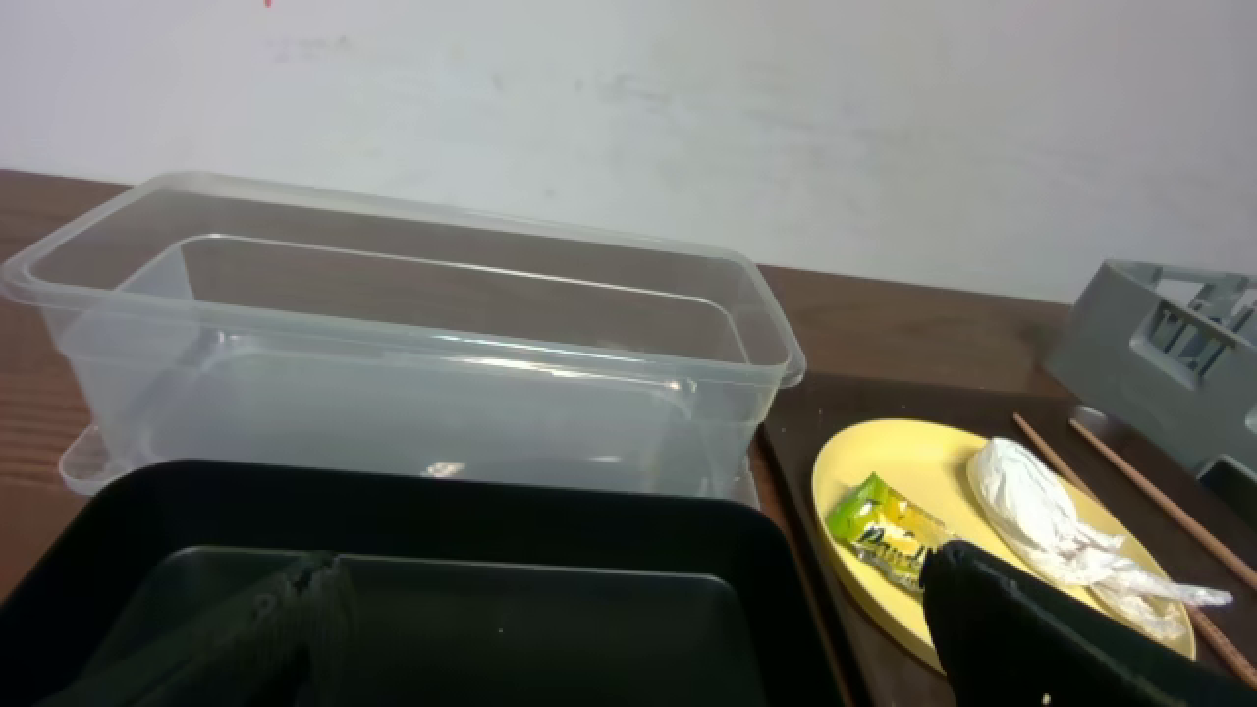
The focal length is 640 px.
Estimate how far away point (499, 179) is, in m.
0.572
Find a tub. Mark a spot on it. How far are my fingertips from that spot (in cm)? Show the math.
Where the fingertips would meet: pixel (626, 580), depth ~ 9.5 cm
Tub: pixel (413, 374), depth ~ 26.9 cm
Forward = object depth - fingertip depth = 26.9 - 9.5 = 17.4 cm
Right of the fingertips ~ -9.2 cm
Down from the fingertips ~ -2.5 cm
Straight-line distance = sqrt(forward**2 + right**2 + down**2) = sqrt(17.4**2 + (-9.2)**2 + (-2.5)**2) = 19.8 cm
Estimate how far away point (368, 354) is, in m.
0.260
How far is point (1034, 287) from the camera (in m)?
0.691
